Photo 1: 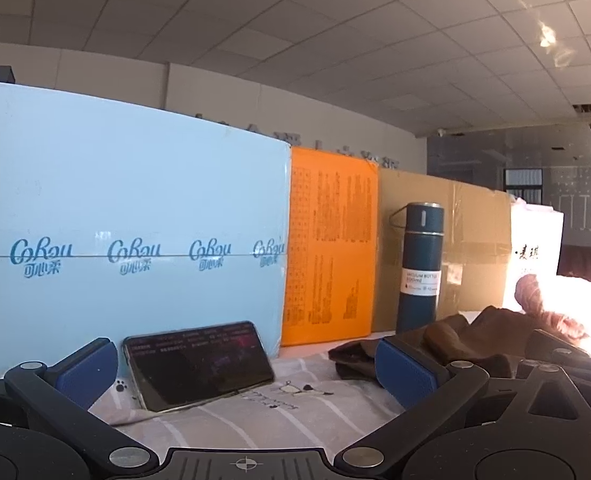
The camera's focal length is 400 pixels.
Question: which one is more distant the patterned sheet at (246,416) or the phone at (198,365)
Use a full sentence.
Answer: Ranking the patterned sheet at (246,416) and the phone at (198,365) by depth, the farther comes out as the phone.

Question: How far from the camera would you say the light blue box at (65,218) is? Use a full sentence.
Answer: From where the picture was taken, the light blue box at (65,218) is about 29.1 centimetres away.

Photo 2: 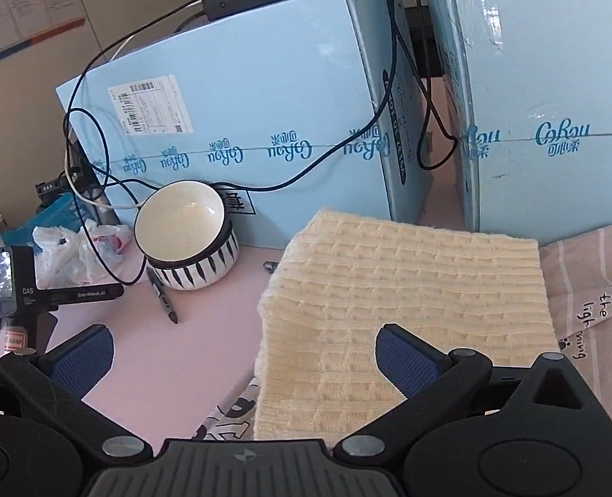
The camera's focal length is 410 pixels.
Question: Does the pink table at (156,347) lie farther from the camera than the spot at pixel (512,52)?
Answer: Yes.

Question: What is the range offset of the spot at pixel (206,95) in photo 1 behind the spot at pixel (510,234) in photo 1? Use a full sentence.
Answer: Subtracting the depth of the spot at pixel (510,234) in photo 1 from that of the spot at pixel (206,95) in photo 1 gives 330.5 centimetres.

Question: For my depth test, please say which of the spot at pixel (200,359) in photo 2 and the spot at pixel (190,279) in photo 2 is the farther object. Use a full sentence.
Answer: Of the spot at pixel (200,359) in photo 2 and the spot at pixel (190,279) in photo 2, the one with the larger depth is the spot at pixel (190,279) in photo 2.

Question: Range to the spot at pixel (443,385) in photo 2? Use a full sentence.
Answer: The spot at pixel (443,385) in photo 2 is at a depth of 8.0 centimetres.

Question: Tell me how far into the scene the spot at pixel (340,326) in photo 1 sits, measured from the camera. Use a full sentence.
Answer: The spot at pixel (340,326) in photo 1 has a depth from the camera of 62.0 centimetres.

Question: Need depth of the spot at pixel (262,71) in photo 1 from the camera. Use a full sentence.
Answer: The spot at pixel (262,71) in photo 1 appears at a camera distance of 419.9 centimetres.

